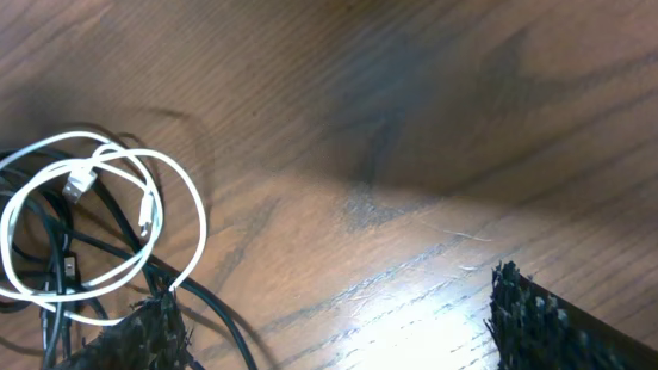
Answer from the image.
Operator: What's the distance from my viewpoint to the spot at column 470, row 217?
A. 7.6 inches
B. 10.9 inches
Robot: A
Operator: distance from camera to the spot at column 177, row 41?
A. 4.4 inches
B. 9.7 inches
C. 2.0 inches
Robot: B
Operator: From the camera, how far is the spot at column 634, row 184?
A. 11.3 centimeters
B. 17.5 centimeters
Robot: B
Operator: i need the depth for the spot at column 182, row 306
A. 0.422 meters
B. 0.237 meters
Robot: B
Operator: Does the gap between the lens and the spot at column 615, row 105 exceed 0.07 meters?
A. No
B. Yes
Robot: B
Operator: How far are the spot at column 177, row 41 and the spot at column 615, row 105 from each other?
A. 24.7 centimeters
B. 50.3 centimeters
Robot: A
